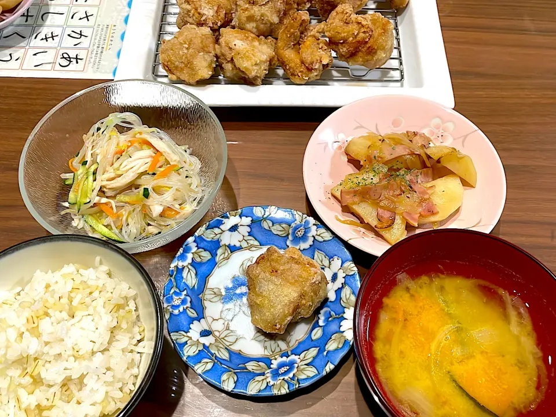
Can you tell if the cellophane noodle salad at x=131, y=181 is more than 600 millimetres away from the camera?
Answer: no
Can you tell if the glass bowl at x=97, y=108 is more than 370 millimetres away from the camera?
Answer: yes
Can you tell if the blue and white floral plate at x=228, y=311 is more than 200 millimetres away from the camera?
Answer: yes
Can you tell if the single karaage piece at x=283, y=289 is more than 900 millimetres away from the camera?
Answer: no
Can you tell if the pink floral plate at x=400, y=120 is more than 360 millimetres away from the camera?
Answer: yes
